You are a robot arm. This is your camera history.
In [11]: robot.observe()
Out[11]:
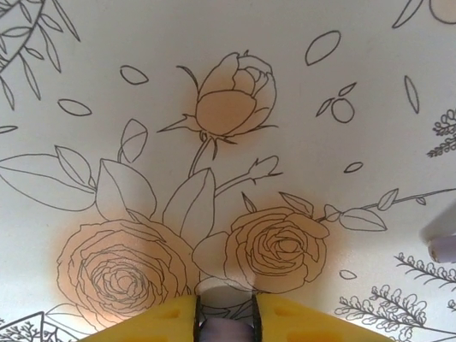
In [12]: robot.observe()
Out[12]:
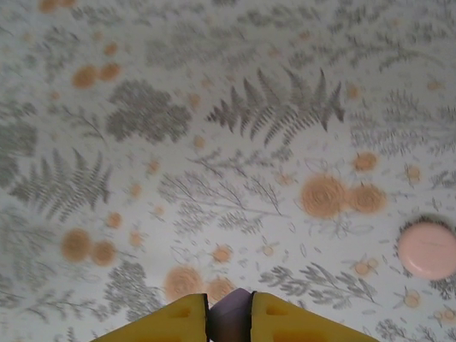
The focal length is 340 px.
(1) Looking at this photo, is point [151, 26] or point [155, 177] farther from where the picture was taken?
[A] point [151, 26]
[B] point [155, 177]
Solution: A
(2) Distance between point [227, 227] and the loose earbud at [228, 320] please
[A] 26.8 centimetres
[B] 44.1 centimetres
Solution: A
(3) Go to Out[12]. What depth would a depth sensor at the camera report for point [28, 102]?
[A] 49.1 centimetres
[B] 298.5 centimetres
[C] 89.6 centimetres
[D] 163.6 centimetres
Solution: A
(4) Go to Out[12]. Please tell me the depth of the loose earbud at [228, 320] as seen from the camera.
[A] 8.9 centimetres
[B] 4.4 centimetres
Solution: A
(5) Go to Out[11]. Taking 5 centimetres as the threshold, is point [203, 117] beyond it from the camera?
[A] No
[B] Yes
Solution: B
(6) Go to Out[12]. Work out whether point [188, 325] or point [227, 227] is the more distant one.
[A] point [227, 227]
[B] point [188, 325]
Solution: A
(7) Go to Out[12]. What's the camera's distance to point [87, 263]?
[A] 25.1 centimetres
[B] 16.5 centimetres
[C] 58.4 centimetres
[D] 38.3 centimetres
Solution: D
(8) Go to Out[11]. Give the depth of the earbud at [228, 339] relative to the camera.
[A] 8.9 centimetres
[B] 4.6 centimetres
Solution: A
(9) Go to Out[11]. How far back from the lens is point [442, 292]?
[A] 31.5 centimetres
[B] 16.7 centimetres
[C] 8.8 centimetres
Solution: C
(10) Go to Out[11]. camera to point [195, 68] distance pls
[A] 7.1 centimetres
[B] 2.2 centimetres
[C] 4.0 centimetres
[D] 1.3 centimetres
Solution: A
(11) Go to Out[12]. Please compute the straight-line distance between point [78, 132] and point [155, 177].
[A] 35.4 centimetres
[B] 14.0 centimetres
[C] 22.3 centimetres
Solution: B
